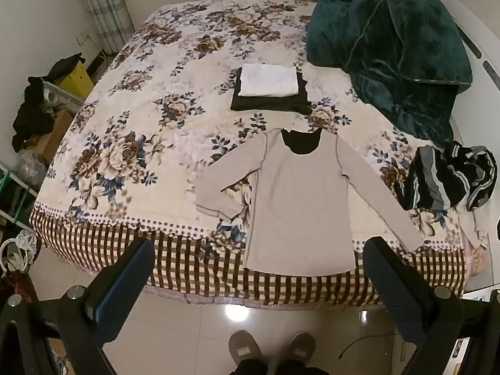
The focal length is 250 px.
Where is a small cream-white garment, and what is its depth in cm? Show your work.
Pixel: (261, 79)
Opposite edges: (240, 79), (297, 81)
Size in the image = √((297 − 240)² + (81 − 79)²) = 57 px
True size ≈ 19.4 cm
Depth = focal length × true size ÷ size in the image = 250 × 19.4 ÷ 57 = 85.1 cm
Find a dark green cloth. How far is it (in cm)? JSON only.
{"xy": [389, 33], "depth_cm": 83.2}
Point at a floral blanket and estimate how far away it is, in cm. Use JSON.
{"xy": [157, 119], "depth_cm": 88.6}
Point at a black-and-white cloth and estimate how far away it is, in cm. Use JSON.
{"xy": [440, 180], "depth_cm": 69.1}
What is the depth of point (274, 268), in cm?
62.0
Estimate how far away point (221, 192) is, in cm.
72.6
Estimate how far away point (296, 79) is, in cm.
83.6
